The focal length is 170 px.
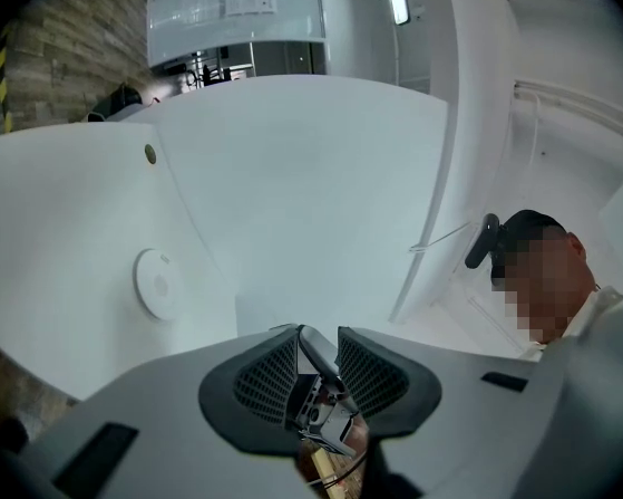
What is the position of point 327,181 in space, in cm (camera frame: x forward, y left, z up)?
(69.5, -6.6, 29.6)

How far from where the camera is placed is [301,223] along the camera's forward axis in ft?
2.534

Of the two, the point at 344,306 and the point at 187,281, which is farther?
the point at 344,306

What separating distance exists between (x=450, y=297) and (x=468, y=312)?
345 mm

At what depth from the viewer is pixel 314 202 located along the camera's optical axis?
0.733 m

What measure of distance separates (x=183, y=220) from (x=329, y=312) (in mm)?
1170

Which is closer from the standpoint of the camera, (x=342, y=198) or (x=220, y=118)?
(x=220, y=118)

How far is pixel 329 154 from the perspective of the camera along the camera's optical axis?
2.062ft

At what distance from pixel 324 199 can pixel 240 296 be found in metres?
0.686

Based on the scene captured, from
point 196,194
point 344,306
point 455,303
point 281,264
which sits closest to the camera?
point 196,194

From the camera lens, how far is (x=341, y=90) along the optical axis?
1.601 ft

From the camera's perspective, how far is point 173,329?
0.307 m

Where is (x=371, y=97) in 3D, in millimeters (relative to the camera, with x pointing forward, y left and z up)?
(529, -246, 638)

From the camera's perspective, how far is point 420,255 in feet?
4.290

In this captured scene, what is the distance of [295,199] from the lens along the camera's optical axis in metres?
0.693

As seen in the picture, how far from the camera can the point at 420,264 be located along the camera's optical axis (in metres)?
1.349

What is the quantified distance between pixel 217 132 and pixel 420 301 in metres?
2.582

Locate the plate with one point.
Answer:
[156, 284]
